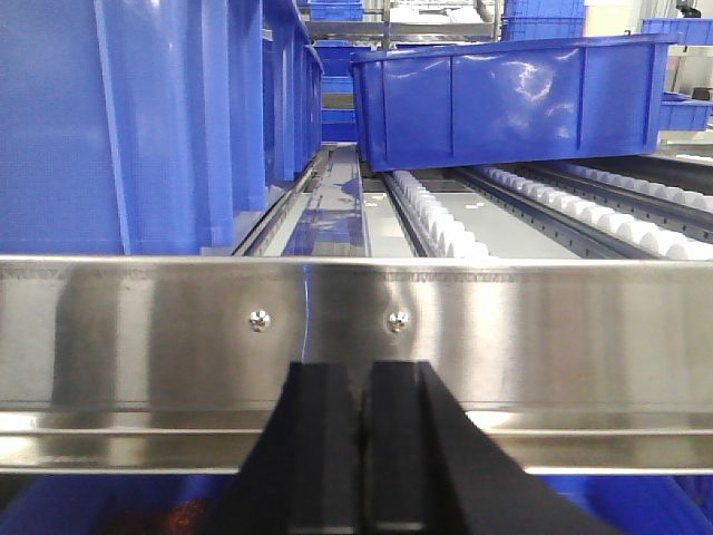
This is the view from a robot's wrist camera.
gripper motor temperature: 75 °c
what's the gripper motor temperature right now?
it's reading 75 °c.
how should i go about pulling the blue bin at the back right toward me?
get a firm hold on its rim and pull it slowly along the rollers, keeping it level.
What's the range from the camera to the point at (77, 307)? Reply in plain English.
Estimated at 0.22m.
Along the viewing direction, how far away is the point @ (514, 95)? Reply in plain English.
I'd say 0.81m.
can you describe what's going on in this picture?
the camera is looking over a shiny metal front edge at a rack with rails and rows of white rollers. big blue plastic bins sit on it to the left and toward the back, with more blue containers behind. the dark gripper shows at the bottom of the view.
